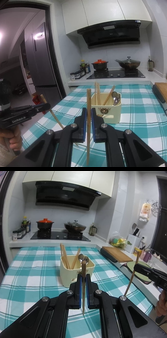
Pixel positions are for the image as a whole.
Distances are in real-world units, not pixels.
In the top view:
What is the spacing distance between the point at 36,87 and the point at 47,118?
124.0cm

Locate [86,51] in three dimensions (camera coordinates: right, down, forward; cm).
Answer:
(4.2, -59.6, 138.3)

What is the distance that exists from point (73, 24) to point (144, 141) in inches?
54.41

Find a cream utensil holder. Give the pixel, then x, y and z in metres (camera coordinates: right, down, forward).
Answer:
(109, 113), at (0.122, 0.136, 0.333)

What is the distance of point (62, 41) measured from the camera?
96.4cm

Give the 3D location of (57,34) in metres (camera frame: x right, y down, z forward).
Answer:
(-0.358, -0.657, 0.860)

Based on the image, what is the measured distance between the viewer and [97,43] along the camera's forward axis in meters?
1.14

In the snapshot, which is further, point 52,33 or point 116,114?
point 52,33

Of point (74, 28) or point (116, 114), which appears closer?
point (116, 114)

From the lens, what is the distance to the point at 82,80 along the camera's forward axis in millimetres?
1045

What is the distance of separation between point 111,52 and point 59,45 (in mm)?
825

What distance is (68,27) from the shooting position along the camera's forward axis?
3.154 ft

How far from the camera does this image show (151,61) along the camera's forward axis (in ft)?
2.64

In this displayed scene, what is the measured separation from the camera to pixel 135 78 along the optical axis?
71.9cm

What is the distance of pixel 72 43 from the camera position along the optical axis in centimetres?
117.6

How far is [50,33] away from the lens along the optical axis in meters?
0.83

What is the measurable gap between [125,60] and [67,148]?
42.42 inches

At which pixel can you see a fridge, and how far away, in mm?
[42, 64], 1127 mm

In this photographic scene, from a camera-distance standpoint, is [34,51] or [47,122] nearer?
[47,122]
